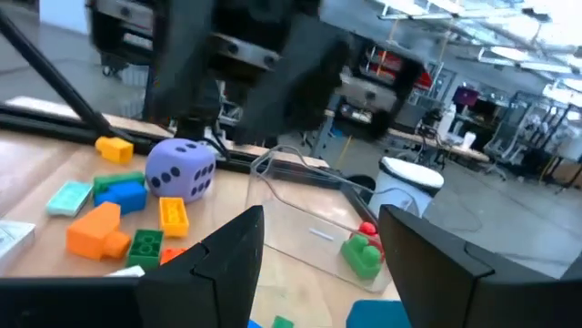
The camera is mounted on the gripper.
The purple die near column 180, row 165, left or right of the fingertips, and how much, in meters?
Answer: 0.177 meters to the left
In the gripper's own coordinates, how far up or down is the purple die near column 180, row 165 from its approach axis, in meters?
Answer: 0.096 meters down
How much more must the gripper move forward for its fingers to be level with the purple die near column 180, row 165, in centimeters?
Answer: about 30.7 centimeters
